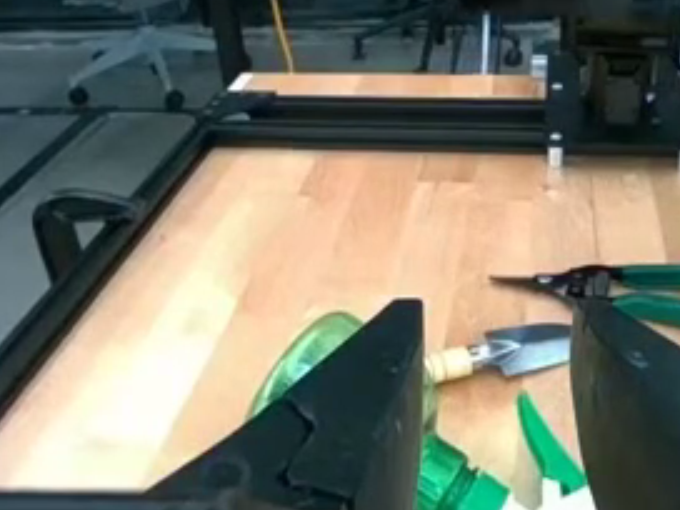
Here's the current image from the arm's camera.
- Depth to the wooden-handled trowel near (526, 348), please. A rough figure will do.
- Roughly 19 in.
- Depth to pixel (233, 338), please. A rough figure will do.
- Roughly 21 in.
- Depth to pixel (346, 296), please. A rough figure will do.
- Roughly 21 in.
- Depth to pixel (608, 431), please. A rough figure will do.
- Roughly 3 in.
- Depth to pixel (623, 348), please. A rough figure will do.
- Roughly 3 in.
